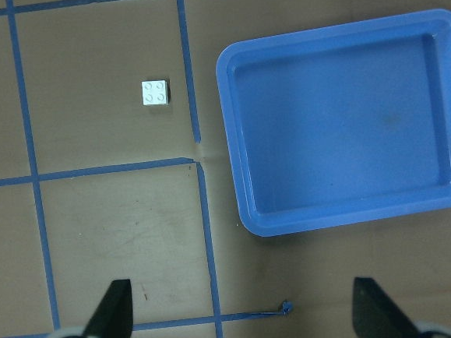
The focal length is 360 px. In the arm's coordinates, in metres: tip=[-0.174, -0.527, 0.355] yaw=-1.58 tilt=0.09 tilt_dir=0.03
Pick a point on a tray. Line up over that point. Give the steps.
Tray: pixel (347, 120)
Going straight down, the gripper lands at: (228, 186)
Offset right in the picture ~ 0.170 m
Offset up in the picture ~ 0.092 m
Picture right, in the arm's axes = (cos(yaw), sin(yaw)) = (cos(-1.58), sin(-1.58)) = (-0.009, -1.000)
Picture up, in the arm's axes = (-sin(yaw), cos(yaw)) = (1.000, -0.009)
Move = offset right * picture right + offset up * picture up = 0.170 * (-0.009, -1.000) + 0.092 * (1.000, -0.009) = (0.090, -0.171) m
New position = tip + move = (-0.174, -0.527) + (0.090, -0.171) = (-0.084, -0.698) m
Distance to move = sqrt(0.090**2 + (-0.171)**2) = 0.193 m
Lined up before the move (within 0.02 m)? 0.193 >= 0.02, so no
